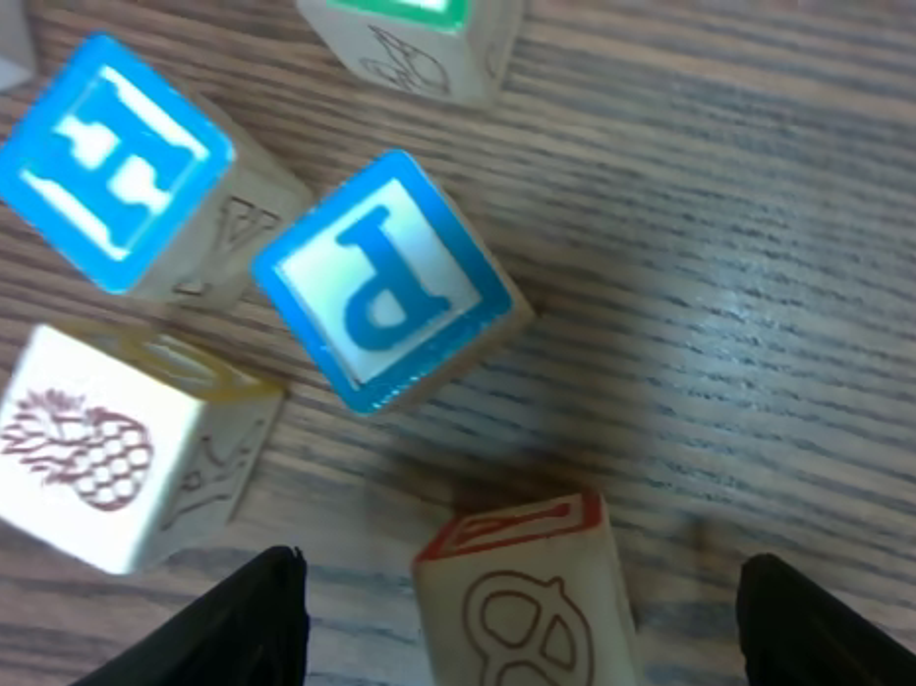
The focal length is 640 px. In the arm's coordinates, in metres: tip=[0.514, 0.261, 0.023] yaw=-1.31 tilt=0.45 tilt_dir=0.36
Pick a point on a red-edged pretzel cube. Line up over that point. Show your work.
Red-edged pretzel cube: pixel (515, 588)
Where the gripper would land: (539, 585)
Gap right in the image ≈ -0.003 m
Gap up in the image ≈ 0.001 m
Image right, in the arm's axes = (cos(yaw), sin(yaw)) = (cos(-1.31), sin(-1.31)) = (0.258, -0.966)
Image up, in the arm's axes = (-sin(yaw), cos(yaw)) = (0.966, 0.258)
Move = gap right × image right + gap up × image up = -0.003 × (0.258, -0.966) + 0.001 × (0.966, 0.258) = (0.000, 0.003) m
New position = tip + move = (0.514, 0.261) + (0.000, 0.003) = (0.514, 0.264) m
Length of the move = √(0.000² + 0.003²) = 0.003 m
Lined up already (within 0.02 m)? 0.003 < 0.02, so yes
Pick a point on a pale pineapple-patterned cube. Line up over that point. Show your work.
Pale pineapple-patterned cube: pixel (87, 451)
Where the gripper would land: (539, 585)
Gap right in the image ≈ -0.069 m
Gap up in the image ≈ 0.018 m
Image right, in the arm's axes = (cos(yaw), sin(yaw)) = (cos(-1.31), sin(-1.31)) = (0.258, -0.966)
Image up, in the arm's axes = (-sin(yaw), cos(yaw)) = (0.966, 0.258)
Move = gap right × image right + gap up × image up = -0.069 × (0.258, -0.966) + 0.018 × (0.966, 0.258) = (0.000, 0.071) m
New position = tip + move = (0.514, 0.261) + (0.000, 0.071) = (0.514, 0.332) m
Length of the move = √(0.000² + 0.071²) = 0.071 m
Lined up already (within 0.02 m)? 0.071 ≥ 0.02, so no
